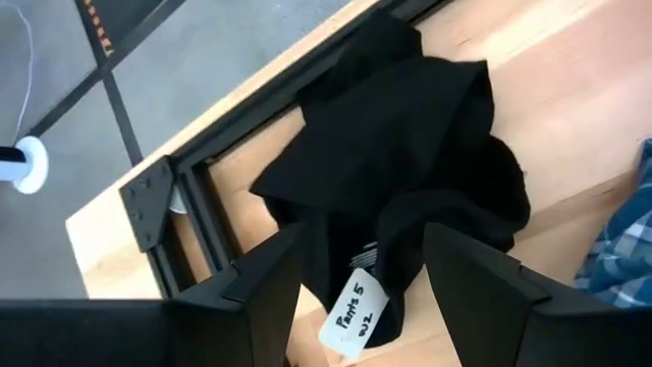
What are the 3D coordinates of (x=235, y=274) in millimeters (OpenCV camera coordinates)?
(-20, 19, 71)

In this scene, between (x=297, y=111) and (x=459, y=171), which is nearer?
(x=459, y=171)

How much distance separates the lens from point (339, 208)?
0.18 metres

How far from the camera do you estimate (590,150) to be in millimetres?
183

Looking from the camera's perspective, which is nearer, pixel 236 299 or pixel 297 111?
pixel 236 299

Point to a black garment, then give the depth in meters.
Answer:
[409, 162], 0.171 meters

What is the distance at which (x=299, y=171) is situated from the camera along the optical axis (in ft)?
0.65

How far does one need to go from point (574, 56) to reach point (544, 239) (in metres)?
0.11

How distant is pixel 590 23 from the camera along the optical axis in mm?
184

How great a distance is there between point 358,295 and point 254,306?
16.0 cm

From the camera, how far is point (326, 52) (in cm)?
22.9

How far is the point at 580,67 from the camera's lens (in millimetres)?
185

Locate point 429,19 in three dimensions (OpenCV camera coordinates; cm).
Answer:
(6.6, -10.9, 21.4)

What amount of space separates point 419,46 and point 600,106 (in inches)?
4.21

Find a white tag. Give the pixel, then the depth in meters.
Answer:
(355, 313), 0.209 meters

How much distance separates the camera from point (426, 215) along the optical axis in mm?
165

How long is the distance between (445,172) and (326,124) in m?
0.07

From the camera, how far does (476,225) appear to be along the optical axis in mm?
171
